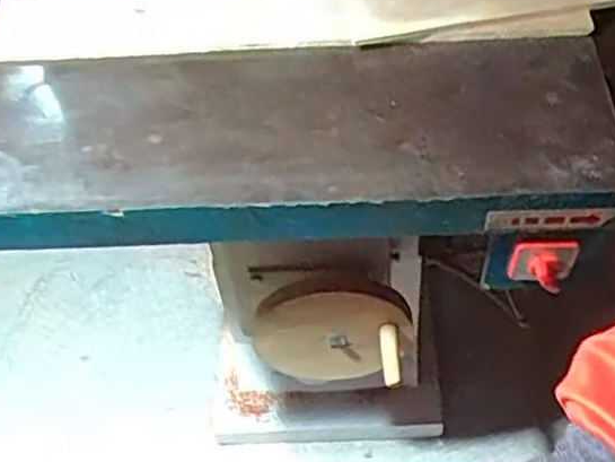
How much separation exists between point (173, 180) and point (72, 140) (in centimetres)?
11.3

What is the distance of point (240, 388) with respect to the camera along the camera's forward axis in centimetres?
144.0

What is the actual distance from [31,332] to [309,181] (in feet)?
3.356

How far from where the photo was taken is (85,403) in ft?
4.918

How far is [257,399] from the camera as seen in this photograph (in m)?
1.401

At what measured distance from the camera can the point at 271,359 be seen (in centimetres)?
102.6

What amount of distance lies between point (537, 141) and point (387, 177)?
14.6cm

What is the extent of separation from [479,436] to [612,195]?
2.538ft

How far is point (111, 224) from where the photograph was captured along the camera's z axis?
2.387ft

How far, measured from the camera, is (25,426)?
1487 millimetres

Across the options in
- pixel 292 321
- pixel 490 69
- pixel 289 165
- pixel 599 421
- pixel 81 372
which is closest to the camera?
pixel 599 421

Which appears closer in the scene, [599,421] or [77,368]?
[599,421]

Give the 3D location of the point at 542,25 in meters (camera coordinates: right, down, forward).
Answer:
(0.247, -0.216, 0.836)

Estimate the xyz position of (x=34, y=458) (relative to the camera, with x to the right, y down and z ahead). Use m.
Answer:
(-0.487, 0.405, 1.463)

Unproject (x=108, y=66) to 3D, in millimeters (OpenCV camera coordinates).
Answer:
(-198, -164, 818)

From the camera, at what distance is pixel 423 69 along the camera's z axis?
2.652 ft

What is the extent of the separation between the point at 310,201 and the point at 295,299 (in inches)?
9.12

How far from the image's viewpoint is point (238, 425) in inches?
54.35

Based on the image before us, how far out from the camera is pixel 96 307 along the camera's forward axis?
5.257 ft

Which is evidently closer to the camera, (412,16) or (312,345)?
(412,16)

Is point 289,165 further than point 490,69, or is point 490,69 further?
point 490,69

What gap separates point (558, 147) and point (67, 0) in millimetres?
564

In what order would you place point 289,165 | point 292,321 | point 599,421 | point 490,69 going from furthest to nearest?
point 292,321 > point 490,69 > point 289,165 > point 599,421
